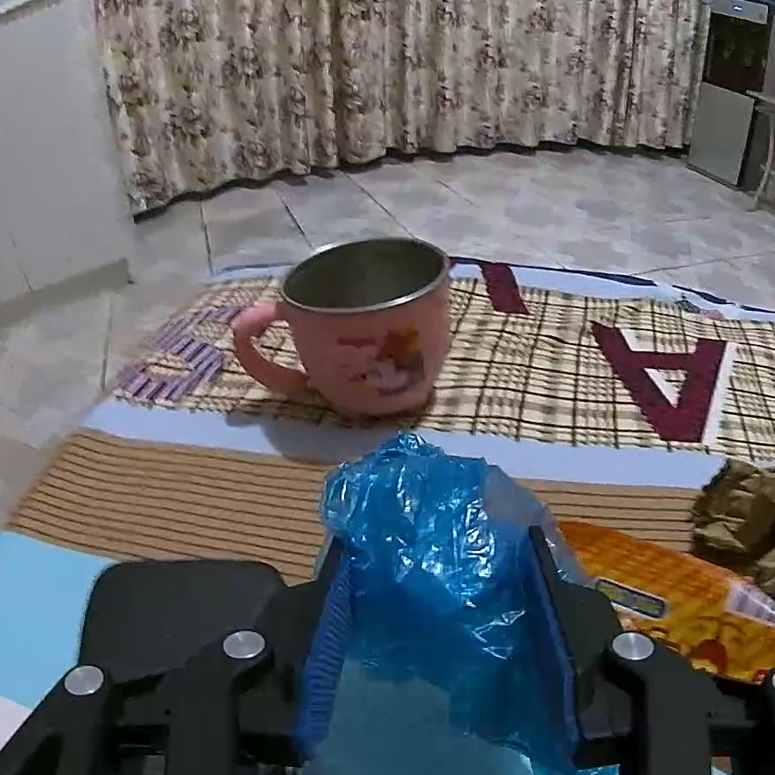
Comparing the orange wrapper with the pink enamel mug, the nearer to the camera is the orange wrapper.
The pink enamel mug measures 0.10 m across.
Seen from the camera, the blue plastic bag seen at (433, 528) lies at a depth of 0.11 m.
